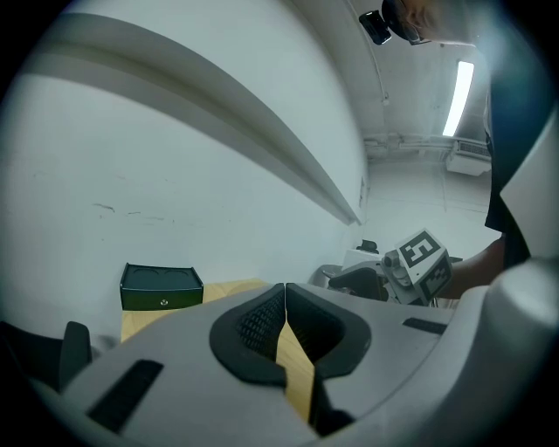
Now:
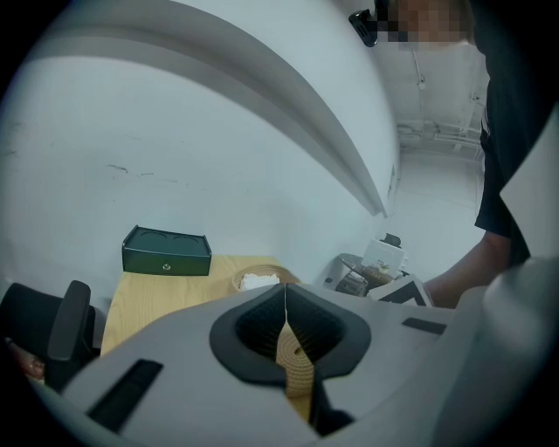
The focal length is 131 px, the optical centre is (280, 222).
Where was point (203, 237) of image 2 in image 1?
[192, 269]
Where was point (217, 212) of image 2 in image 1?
[202, 244]
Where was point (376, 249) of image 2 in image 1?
[353, 257]
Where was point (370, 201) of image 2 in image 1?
[343, 212]
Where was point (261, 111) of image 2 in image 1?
[238, 145]
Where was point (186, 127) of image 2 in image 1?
[169, 165]
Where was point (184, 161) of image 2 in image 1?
[169, 199]
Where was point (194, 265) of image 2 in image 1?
[188, 298]
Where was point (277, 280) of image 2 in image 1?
hidden
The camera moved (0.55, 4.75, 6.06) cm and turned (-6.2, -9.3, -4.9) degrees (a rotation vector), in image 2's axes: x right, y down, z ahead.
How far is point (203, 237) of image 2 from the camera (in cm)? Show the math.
Match in image 1: (192, 269)
Lens distortion: too large to triangulate
Estimated depth ≈ 44.2 cm
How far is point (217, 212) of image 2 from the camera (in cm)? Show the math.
Match in image 1: (202, 244)
Lens distortion: too large to triangulate
Estimated depth ≈ 46.6 cm
